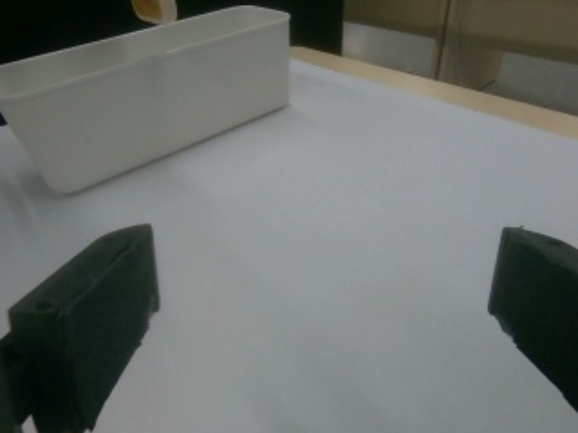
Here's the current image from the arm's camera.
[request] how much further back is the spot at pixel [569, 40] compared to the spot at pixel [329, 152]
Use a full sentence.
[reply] The spot at pixel [569, 40] is farther from the camera than the spot at pixel [329, 152] by 1016 millimeters.
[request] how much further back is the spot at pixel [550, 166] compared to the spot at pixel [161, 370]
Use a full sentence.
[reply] The spot at pixel [550, 166] is farther from the camera than the spot at pixel [161, 370] by 116 millimeters.
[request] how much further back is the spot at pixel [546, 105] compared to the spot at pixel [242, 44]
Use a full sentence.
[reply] The spot at pixel [546, 105] is farther from the camera than the spot at pixel [242, 44] by 1523 millimeters.
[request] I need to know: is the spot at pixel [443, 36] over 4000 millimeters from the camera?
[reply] no
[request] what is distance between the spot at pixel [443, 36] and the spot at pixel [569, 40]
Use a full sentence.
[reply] Measured in 3D, the distance from the spot at pixel [443, 36] to the spot at pixel [569, 40] is 467 millimeters.
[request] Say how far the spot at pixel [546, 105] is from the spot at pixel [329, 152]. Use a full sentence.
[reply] The spot at pixel [546, 105] and the spot at pixel [329, 152] sit about 2004 millimeters from each other.
